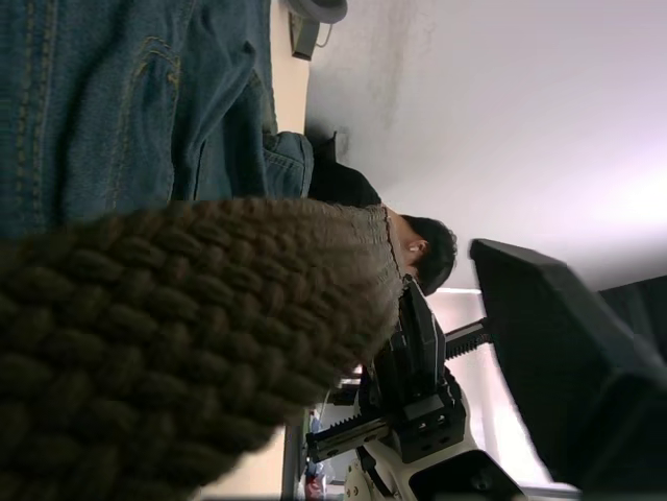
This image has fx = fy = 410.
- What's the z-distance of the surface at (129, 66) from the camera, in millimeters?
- 146 mm.
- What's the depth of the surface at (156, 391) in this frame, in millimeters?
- The surface at (156, 391) sits about 52 mm away.
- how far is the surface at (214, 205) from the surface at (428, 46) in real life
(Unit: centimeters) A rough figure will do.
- They're about 85 cm apart.
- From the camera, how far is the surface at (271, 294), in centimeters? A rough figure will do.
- I'd say 6 cm.
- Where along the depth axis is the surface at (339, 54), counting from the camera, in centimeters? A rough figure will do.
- Depth: 82 cm.
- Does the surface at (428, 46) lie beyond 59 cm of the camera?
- yes
